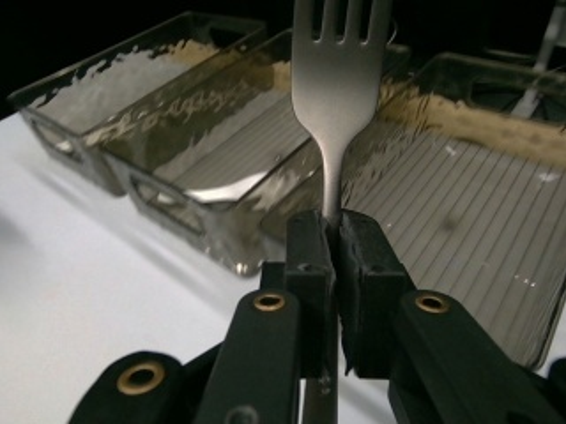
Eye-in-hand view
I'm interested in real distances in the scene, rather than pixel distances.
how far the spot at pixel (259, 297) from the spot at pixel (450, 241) approximately 25.4 centimetres
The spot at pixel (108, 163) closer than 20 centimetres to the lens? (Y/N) N
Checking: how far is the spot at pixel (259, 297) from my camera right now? approximately 7.0 centimetres
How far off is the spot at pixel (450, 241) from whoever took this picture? approximately 28.7 centimetres
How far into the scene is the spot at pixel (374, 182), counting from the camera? approximately 33.8 centimetres
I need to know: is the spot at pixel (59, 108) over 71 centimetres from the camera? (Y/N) N
